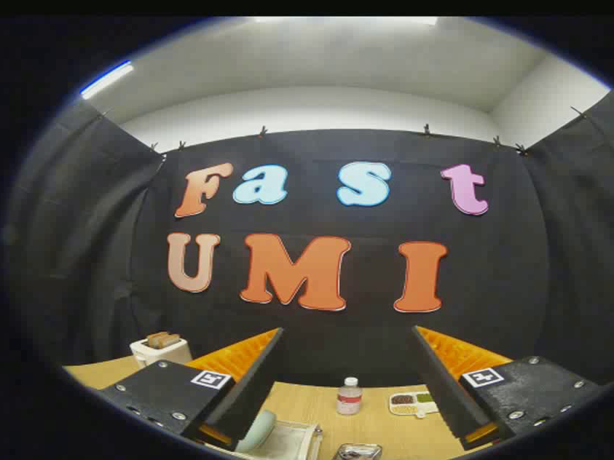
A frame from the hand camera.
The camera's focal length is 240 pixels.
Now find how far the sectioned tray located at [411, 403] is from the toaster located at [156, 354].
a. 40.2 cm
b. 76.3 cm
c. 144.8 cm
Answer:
b. 76.3 cm
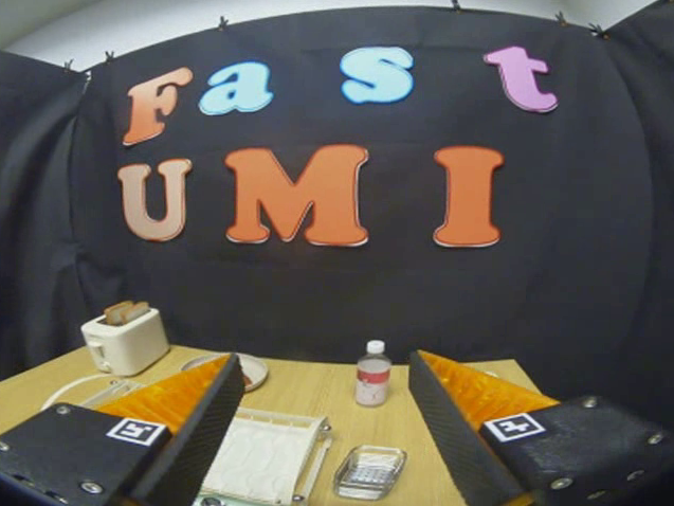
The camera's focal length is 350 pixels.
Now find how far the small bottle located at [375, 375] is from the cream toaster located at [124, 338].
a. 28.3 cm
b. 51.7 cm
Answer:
b. 51.7 cm
